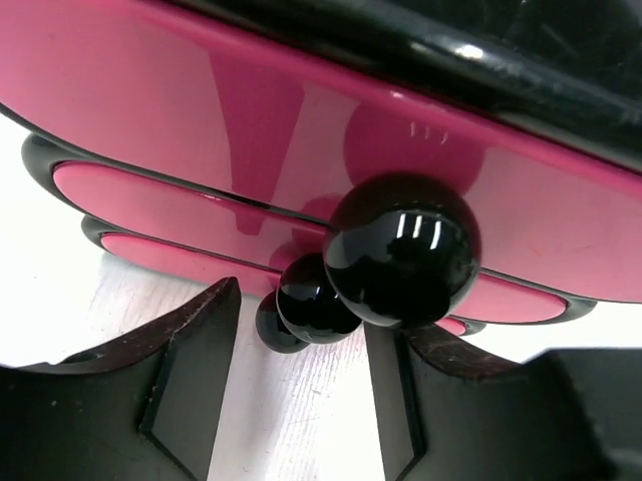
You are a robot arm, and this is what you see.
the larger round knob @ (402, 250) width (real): 29 millimeters
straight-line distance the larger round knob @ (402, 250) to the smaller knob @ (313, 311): 60 millimeters
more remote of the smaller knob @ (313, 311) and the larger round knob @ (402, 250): The smaller knob
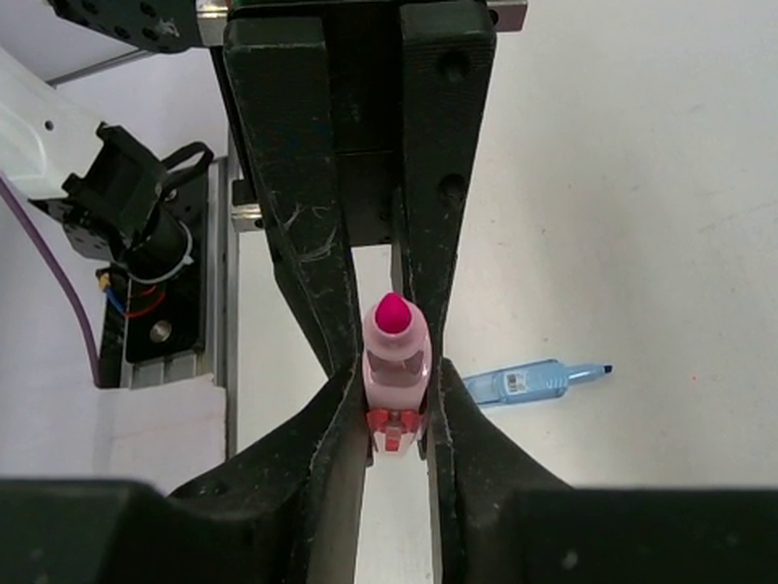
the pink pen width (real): 13 millimeters
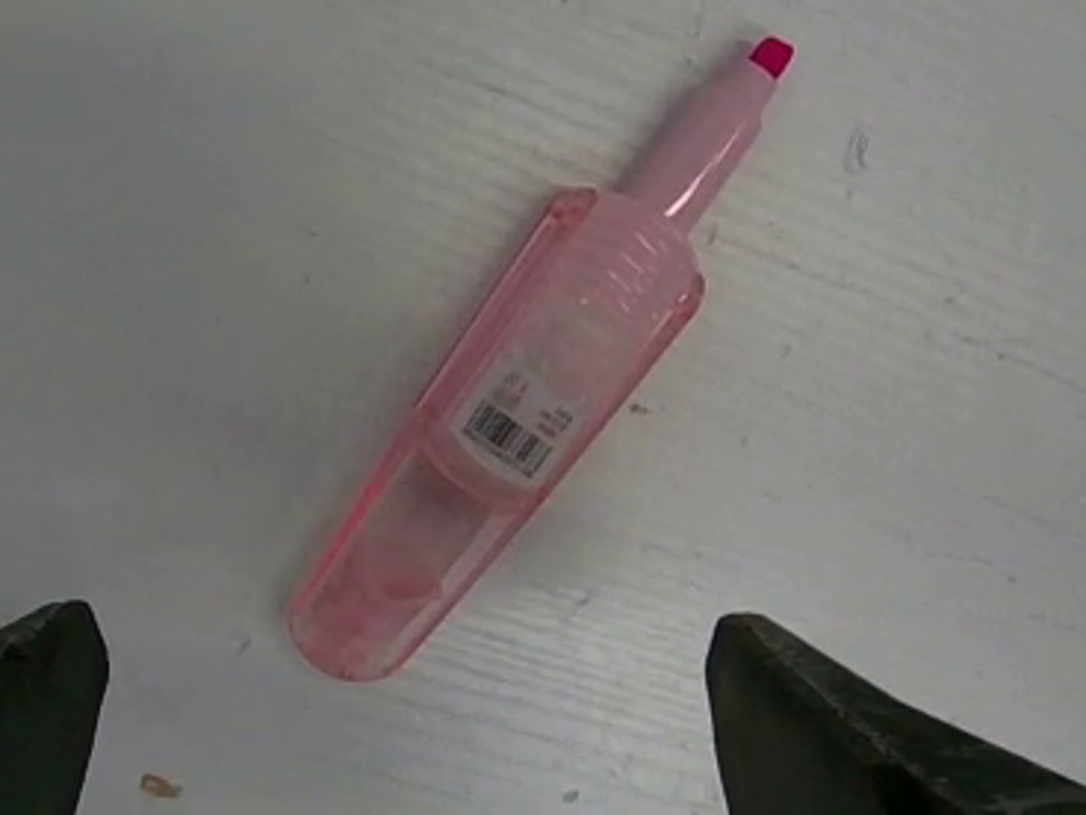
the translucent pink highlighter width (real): 26 millimeters
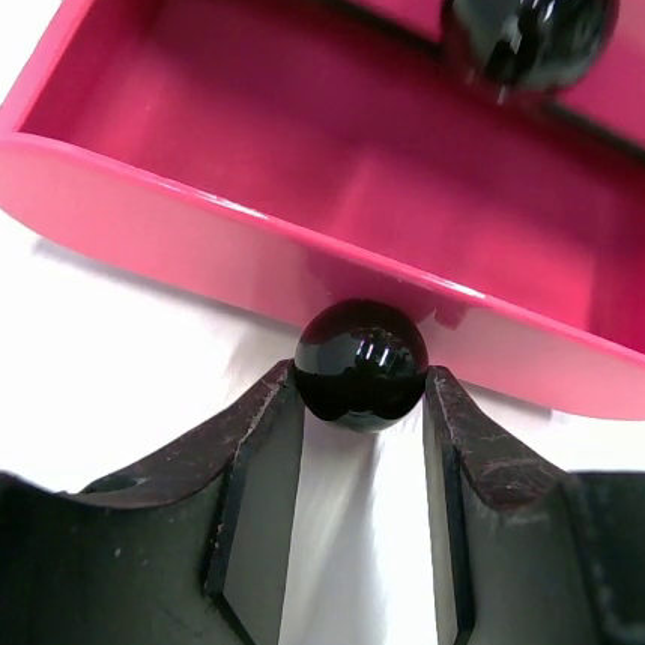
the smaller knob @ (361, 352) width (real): 29 millimeters
